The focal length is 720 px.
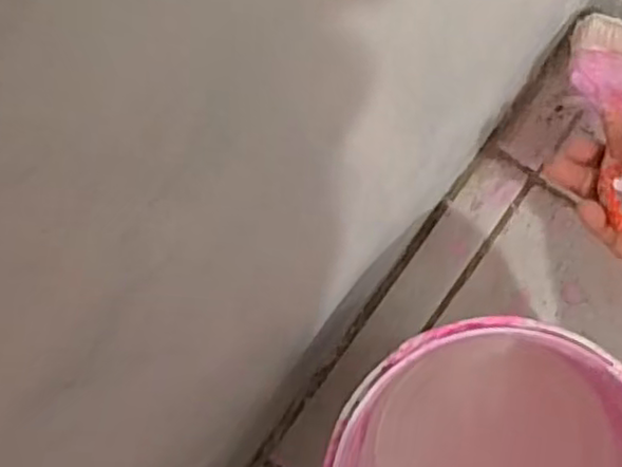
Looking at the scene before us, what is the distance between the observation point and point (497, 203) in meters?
0.561

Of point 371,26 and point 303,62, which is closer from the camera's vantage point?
point 303,62

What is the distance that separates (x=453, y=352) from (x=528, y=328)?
0.198 meters

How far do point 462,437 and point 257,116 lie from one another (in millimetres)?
432

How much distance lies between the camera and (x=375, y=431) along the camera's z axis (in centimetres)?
54.9

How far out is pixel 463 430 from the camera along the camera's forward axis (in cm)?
55.3

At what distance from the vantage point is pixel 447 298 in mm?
561

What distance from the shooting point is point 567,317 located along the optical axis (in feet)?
1.772

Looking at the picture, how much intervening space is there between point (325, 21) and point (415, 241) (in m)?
0.405

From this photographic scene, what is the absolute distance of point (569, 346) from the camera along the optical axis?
360 mm

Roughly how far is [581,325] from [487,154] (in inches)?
6.04

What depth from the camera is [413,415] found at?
1.818ft

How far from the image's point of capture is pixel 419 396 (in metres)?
0.555

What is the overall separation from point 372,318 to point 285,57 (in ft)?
1.347

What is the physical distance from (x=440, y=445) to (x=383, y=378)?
0.209 meters

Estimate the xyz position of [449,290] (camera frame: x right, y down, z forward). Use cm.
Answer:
(11.0, 4.5, 56.1)

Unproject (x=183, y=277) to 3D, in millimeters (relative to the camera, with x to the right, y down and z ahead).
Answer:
(-36, 13, 216)

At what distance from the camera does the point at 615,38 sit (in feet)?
1.624

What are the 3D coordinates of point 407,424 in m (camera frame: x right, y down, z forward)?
(0.075, 0.147, 0.553)
